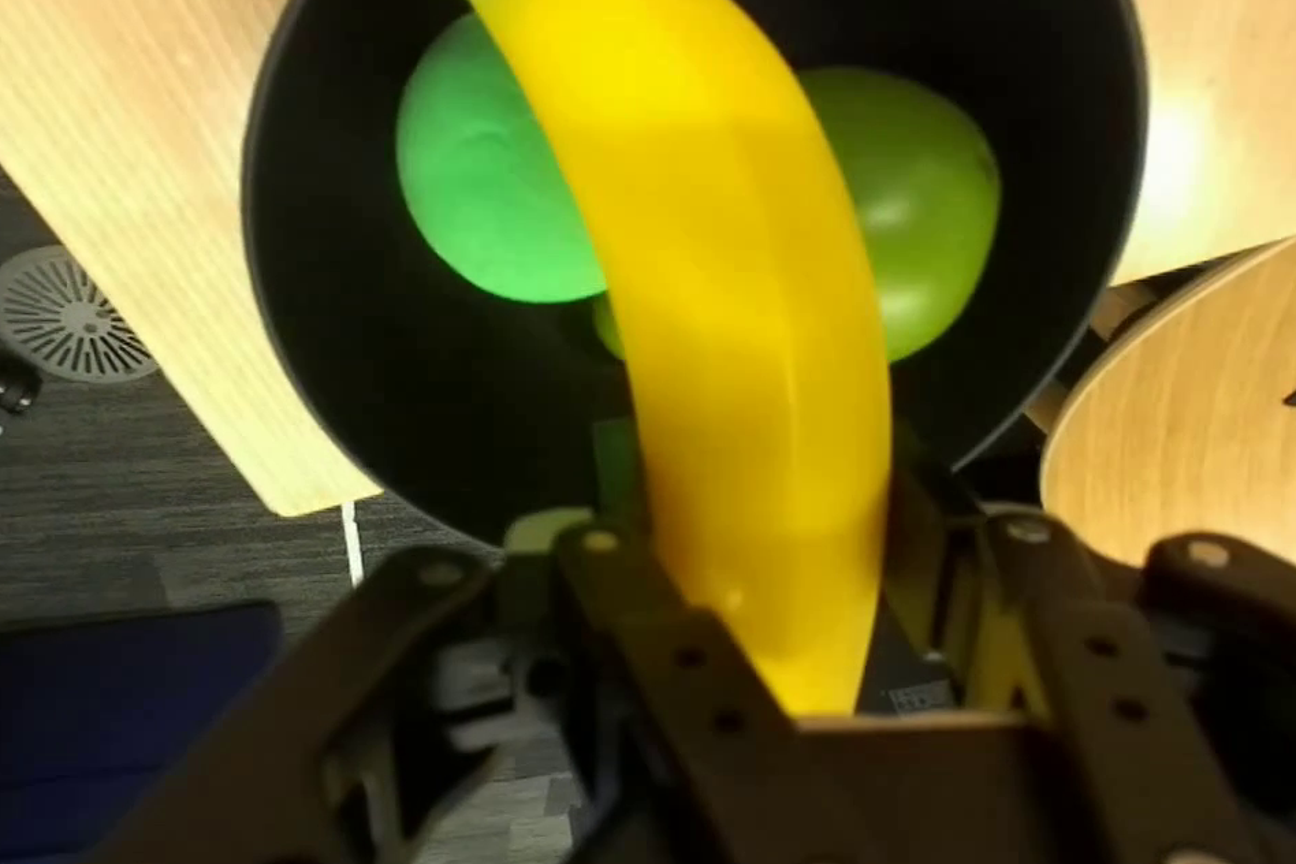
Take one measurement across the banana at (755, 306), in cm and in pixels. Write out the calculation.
Actual size: about 3.6 cm
Opposite edges: (627, 351), (870, 268)
Size in pixels = sqrt((870 - 627)^2 + (351 - 268)^2) = 257 px
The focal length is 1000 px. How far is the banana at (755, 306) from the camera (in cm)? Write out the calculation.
Distance = focal length * actual size / size in pixels = 1000 * 3.6 / 257 = 14.0 cm
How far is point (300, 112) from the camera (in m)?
0.192
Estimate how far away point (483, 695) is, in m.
0.119
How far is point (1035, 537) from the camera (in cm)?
12.5
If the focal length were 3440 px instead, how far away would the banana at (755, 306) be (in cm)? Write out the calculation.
Distance = focal length * actual size / size in pixels = 3440 * 3.6 / 257 = 48.2 cm
